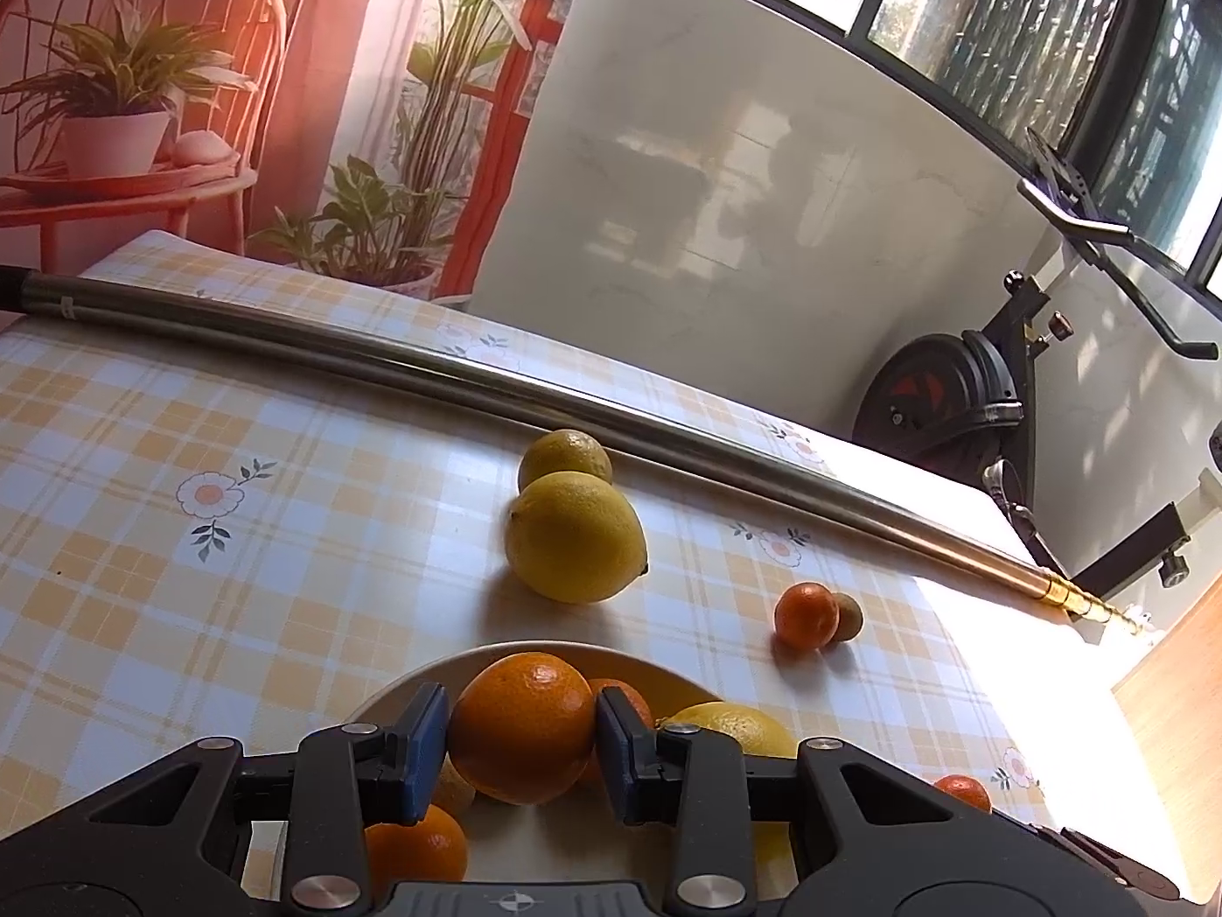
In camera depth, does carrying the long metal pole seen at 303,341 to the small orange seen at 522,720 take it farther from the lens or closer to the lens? Closer.
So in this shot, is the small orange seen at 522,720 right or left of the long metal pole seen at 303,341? Right.
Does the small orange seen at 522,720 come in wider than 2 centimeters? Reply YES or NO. YES.
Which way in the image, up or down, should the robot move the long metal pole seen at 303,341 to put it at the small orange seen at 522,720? Down.
